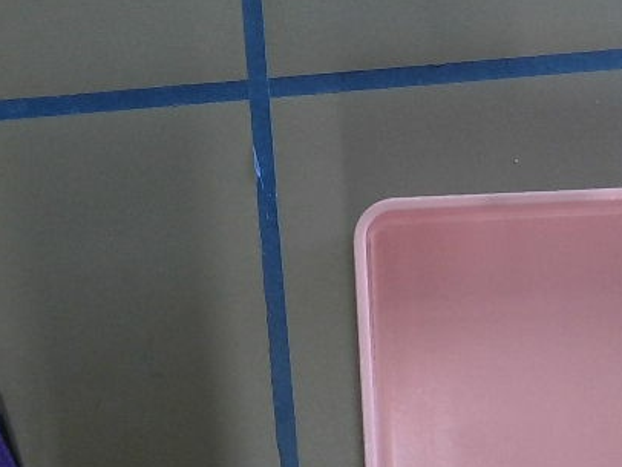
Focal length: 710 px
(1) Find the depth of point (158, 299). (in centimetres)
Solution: Somewhere near 36.1 cm.
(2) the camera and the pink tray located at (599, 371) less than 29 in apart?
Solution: Yes.
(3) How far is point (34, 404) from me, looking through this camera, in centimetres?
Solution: Its depth is about 36.6 cm.
